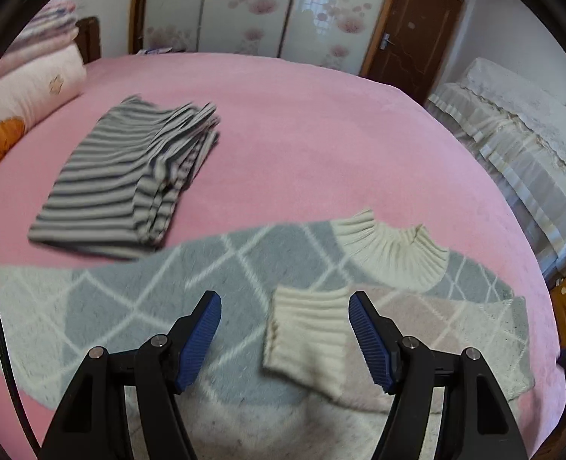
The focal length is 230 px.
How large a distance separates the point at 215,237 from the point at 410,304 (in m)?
0.198

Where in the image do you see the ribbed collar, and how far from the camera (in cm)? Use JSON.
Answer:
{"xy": [392, 252], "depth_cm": 23.9}

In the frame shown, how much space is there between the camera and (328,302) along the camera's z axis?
0.187m

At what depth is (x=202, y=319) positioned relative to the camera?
8.7cm

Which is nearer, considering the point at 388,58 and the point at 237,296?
the point at 237,296

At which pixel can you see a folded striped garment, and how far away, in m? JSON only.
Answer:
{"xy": [129, 176], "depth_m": 0.206}

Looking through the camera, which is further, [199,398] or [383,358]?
[199,398]

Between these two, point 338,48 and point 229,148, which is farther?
point 338,48

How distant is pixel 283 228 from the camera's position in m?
0.223

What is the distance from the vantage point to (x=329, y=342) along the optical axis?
0.541 ft

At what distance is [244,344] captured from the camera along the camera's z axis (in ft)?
0.498

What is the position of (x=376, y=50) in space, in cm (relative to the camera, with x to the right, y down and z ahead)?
(101.3, -195.7, 180.3)

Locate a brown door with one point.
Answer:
[412,32]

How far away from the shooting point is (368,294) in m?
0.197

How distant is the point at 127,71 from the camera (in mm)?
696

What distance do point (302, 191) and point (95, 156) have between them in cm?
28.7

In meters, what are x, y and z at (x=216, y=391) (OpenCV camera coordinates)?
(-0.045, 0.110, 0.126)

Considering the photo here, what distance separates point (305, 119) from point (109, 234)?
42.1 centimetres

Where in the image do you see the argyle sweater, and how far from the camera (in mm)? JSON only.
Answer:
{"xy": [223, 266], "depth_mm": 186}

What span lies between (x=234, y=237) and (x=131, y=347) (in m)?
0.130

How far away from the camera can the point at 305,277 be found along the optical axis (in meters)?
0.197
